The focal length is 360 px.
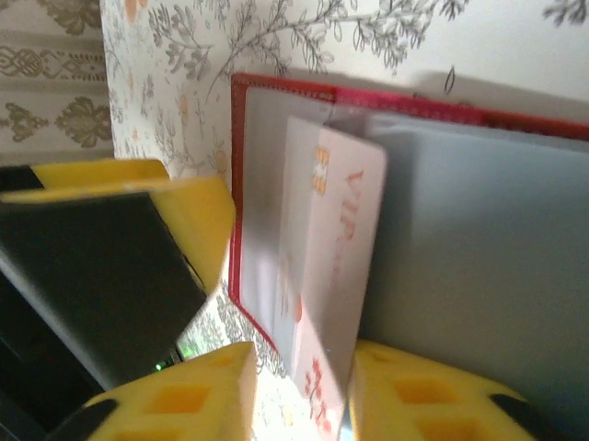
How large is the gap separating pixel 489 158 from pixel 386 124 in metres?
0.023

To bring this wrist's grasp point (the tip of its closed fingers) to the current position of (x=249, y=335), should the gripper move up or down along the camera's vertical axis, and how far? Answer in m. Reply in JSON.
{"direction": "down", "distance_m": 0.023}

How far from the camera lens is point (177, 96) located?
0.710ft

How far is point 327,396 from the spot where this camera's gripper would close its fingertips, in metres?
0.014

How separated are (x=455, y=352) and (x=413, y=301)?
13 millimetres

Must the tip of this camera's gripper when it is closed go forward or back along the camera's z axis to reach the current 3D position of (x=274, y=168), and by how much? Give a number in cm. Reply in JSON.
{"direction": "forward", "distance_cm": 3.2}

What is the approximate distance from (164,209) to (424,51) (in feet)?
0.237

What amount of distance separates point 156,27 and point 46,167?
118 mm

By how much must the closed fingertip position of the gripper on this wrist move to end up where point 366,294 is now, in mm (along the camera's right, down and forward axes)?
(17, -17, -2)

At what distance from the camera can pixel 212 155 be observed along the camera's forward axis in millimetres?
186

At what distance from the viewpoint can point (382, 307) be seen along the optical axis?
92mm

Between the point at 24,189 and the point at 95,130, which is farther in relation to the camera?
the point at 95,130

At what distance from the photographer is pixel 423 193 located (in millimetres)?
74

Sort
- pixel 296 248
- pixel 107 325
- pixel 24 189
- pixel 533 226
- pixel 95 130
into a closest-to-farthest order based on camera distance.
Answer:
pixel 533 226 → pixel 107 325 → pixel 296 248 → pixel 24 189 → pixel 95 130

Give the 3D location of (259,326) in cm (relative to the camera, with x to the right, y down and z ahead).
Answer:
(-1.8, 5.0, 16.8)

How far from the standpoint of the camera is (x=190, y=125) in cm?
20.6

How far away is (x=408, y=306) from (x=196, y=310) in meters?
0.058

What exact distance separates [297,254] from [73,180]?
13.7cm

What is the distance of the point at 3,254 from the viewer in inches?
2.95

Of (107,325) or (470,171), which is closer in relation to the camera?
(470,171)

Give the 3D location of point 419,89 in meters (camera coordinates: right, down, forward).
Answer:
(0.027, -0.029, 0.080)

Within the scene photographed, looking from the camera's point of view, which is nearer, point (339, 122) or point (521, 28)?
point (521, 28)

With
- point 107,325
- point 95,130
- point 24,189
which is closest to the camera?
point 107,325

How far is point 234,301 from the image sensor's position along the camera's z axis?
0.189 m

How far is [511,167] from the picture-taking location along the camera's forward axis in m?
0.062

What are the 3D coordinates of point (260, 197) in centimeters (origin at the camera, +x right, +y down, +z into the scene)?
(-1.4, -0.9, 14.1)

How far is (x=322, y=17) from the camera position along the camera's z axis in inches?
4.02
